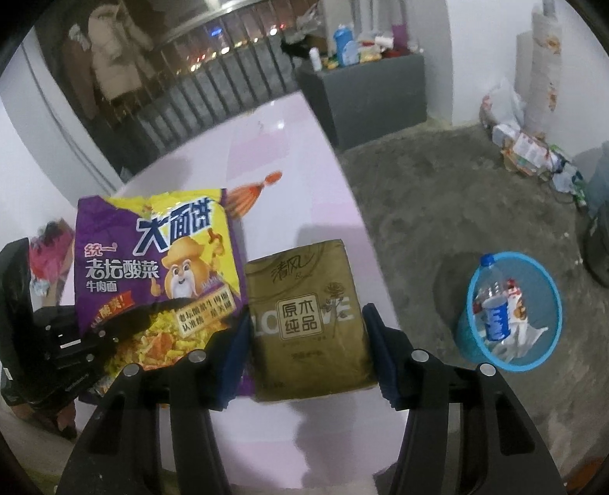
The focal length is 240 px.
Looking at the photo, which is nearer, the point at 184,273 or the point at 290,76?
the point at 184,273

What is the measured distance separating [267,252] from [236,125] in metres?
0.339

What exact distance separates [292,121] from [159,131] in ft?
7.635

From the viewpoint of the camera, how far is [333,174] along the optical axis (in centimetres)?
23.8

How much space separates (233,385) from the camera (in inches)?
2.96

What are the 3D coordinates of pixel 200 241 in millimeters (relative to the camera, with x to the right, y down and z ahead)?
(-90, -6, 194)

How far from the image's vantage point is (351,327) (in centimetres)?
9.5

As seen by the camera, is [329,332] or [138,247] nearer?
[329,332]

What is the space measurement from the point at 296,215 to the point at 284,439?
181mm

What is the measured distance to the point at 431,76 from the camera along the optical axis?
35.30 inches

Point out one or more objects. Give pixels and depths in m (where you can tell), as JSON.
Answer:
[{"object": "pink table", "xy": [289, 160], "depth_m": 0.276}, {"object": "blue bin", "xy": [553, 303]}, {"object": "grey floor", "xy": [421, 198], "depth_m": 0.788}, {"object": "gold tissue pack", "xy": [309, 319], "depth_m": 0.100}]

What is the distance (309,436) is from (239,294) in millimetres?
117

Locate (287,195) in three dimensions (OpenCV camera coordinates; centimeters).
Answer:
(-1.7, -5.2, 23.7)

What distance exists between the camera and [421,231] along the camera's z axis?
0.709 m

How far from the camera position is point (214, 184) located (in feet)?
0.972

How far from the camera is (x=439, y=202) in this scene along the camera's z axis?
755mm

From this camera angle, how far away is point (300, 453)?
0.355 feet

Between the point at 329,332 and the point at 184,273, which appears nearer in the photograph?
the point at 329,332
